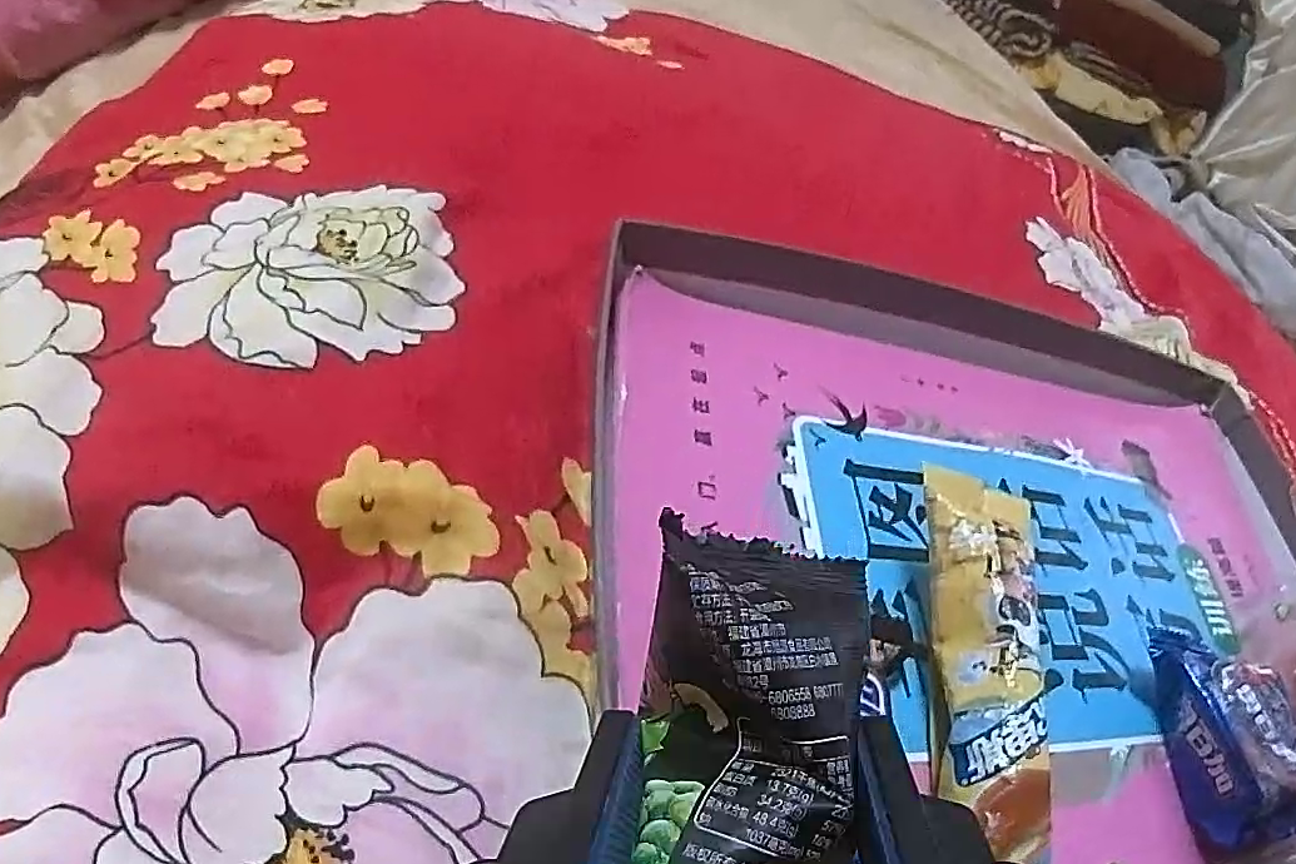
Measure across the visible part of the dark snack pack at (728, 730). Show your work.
True span ≈ 3.1 cm
Edges: (643, 722), (853, 743)
Span in the image = √((853 − 643)² + (743 − 722)²) = 211 px
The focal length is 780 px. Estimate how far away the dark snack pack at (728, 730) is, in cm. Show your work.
Distance = focal length × true span / span in the image = 780 × 3.1 / 211 = 11.5 cm
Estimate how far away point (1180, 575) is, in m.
0.270
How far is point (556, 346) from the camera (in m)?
0.230
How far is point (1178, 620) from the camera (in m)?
0.252
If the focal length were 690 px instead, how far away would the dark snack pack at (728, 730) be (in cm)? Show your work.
Distance = focal length × true span / span in the image = 690 × 3.1 / 211 = 10.1 cm
